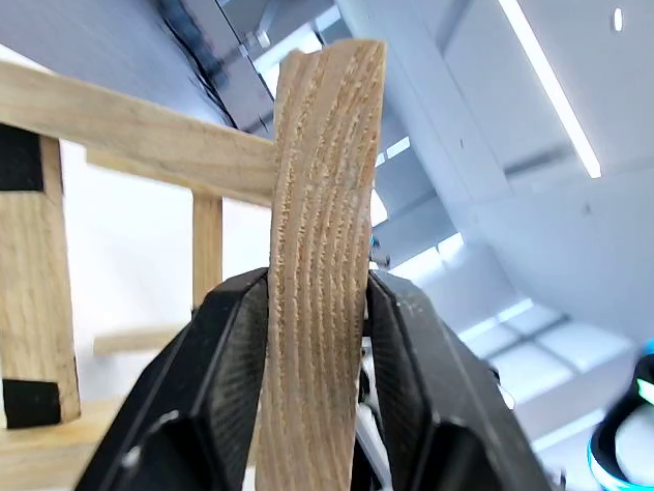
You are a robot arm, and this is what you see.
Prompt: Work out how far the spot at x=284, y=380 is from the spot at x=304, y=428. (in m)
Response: 0.016 meters

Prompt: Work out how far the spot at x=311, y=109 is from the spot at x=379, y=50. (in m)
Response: 0.025 meters

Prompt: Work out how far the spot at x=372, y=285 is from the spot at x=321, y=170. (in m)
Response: 0.036 meters

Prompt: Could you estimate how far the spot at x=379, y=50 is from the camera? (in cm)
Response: 9.3 centimeters

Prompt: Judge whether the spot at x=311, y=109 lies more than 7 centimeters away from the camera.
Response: yes

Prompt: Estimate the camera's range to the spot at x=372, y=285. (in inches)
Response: 3.4 inches

